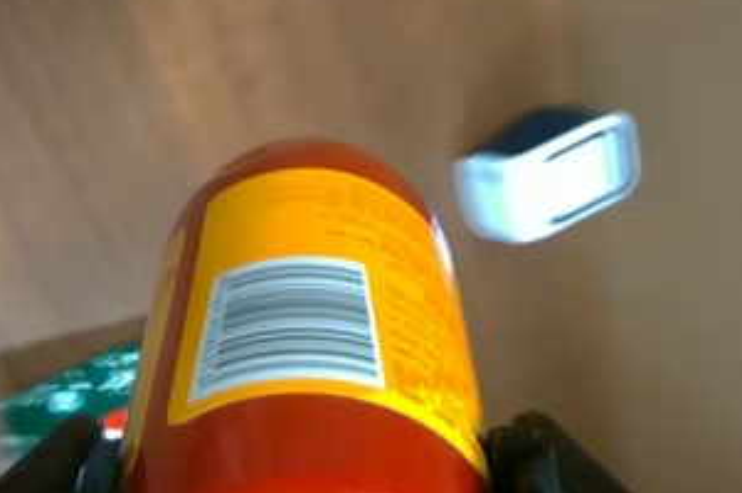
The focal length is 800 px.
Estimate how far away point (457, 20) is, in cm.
65.2
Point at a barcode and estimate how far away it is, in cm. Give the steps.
Position in the image: (292, 329)
Edges: (205, 332), (372, 318)
Size in the image = sqrt((372 - 205)^2 + (332 - 318)^2) = 168 px
Physical size: about 2.0 cm
Depth = focal length * physical size / size in the image = 800 * 2.0 / 168 = 9.5 cm
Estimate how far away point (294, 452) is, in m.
0.077
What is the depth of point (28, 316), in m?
0.494
